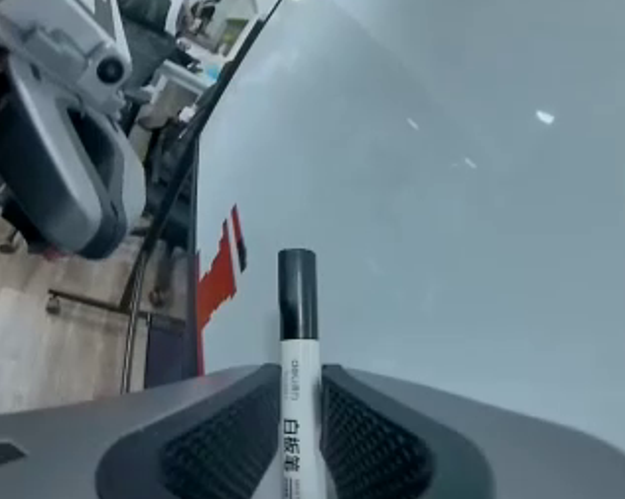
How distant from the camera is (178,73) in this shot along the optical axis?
135.9 cm

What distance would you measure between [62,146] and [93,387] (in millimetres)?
1141

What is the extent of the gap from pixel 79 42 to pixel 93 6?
0.038 m

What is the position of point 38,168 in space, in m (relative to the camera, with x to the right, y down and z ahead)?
(-0.103, -0.028, 0.086)

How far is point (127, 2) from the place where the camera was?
37.11 inches

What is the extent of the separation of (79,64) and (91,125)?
37mm

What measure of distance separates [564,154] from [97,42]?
0.225 m

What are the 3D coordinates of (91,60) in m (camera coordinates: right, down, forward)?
(-0.129, -0.107, 0.129)

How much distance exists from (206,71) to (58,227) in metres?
1.887

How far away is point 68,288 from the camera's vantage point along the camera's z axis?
1.027 meters

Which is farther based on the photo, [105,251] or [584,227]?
[105,251]

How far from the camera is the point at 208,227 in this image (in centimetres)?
33.5

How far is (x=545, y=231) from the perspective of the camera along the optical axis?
0.068 meters

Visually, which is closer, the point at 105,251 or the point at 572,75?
the point at 572,75

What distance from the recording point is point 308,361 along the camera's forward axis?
10.9cm

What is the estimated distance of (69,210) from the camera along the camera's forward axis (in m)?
0.090

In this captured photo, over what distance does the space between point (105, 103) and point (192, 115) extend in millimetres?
1067

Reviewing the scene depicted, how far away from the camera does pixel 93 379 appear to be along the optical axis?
87.5 cm

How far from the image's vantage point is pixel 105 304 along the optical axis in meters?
1.038

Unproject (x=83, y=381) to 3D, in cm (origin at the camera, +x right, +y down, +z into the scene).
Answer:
(-78.7, 47.3, 84.8)
